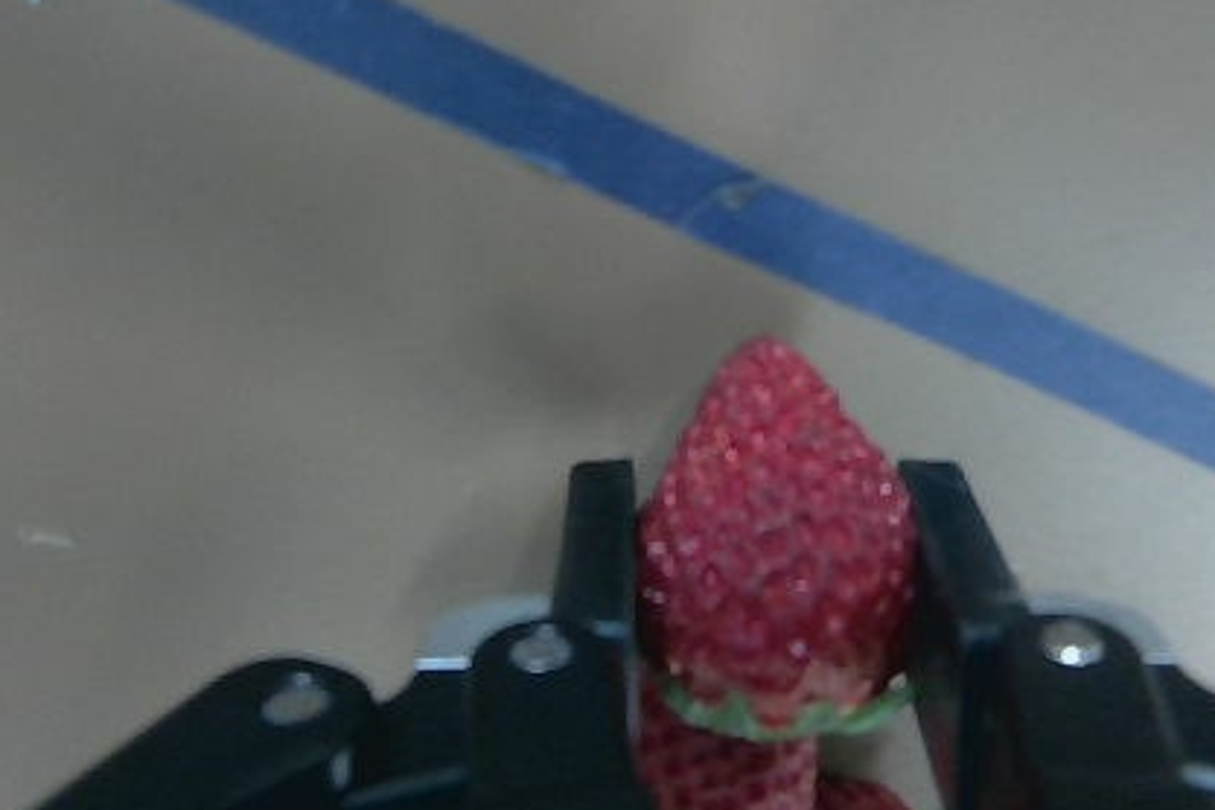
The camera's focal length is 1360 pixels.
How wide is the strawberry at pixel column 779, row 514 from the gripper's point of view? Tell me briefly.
The real width of the strawberry at pixel column 779, row 514 is roughly 1.1 inches.
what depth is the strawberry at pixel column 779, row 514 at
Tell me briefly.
The camera is separated from the strawberry at pixel column 779, row 514 by 5.3 inches.
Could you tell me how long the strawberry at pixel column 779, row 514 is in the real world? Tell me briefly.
The physical length of the strawberry at pixel column 779, row 514 comes to roughly 1.6 inches.
